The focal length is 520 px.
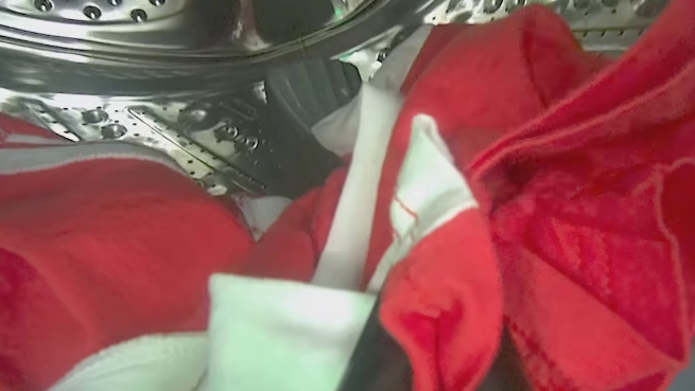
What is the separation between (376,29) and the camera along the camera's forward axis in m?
0.37

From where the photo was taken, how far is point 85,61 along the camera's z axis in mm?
375

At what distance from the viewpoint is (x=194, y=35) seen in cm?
37.8

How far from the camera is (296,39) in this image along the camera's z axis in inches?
15.14

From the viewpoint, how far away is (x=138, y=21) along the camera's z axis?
36.7 centimetres

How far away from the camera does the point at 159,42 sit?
14.84 inches

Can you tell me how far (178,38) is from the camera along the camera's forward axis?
0.38 metres

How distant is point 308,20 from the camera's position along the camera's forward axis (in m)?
0.38

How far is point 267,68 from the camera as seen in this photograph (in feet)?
1.25
